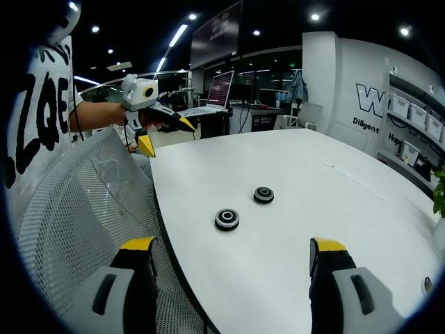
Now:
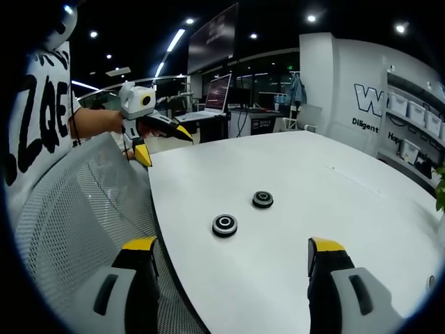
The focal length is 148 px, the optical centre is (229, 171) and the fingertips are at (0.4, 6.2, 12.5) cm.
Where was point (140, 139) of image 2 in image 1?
[143, 130]
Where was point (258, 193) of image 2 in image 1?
[259, 189]
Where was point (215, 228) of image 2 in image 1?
[218, 222]
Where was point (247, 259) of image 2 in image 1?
[248, 252]
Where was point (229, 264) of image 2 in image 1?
[231, 257]
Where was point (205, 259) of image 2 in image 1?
[208, 252]
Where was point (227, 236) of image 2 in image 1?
[229, 230]
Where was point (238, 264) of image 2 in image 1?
[239, 257]
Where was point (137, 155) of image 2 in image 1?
[140, 147]
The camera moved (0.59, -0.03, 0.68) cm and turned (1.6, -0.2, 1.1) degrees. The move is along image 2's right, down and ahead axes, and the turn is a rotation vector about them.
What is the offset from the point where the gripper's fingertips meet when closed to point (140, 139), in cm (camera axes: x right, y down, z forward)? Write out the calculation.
Same point in image 1: (143, 130)
Lens distortion: too large to triangulate
Estimated depth: about 26.6 cm
Right of the camera: about -18.6 cm
Down from the camera: about -6.7 cm
From the fingertips = (right, down, depth) - fingertips = (-18.6, -6.7, 26.6) - (0.4, 6.2, 12.5) = (-19.0, -12.9, 14.1) cm
Would closing now pinch that exact spot? no
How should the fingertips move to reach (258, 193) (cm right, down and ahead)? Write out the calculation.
Same point in image 1: (259, 189)
Lens distortion: small
Corrected for the turn = (259, 189) rotated by (-1.6, 0.2, -1.1) degrees = (260, 193)
Disparity in x = 260 - 258 = 2 px, too small to triangulate
Estimated depth: about 31.1 cm
Right of the camera: about 6.3 cm
Down from the camera: about 4.9 cm
From the fingertips = (right, down, depth) - fingertips = (6.3, 4.9, 31.1) - (0.4, 6.2, 12.5) = (5.9, -1.3, 18.6) cm
Would closing now pinch that exact spot? no
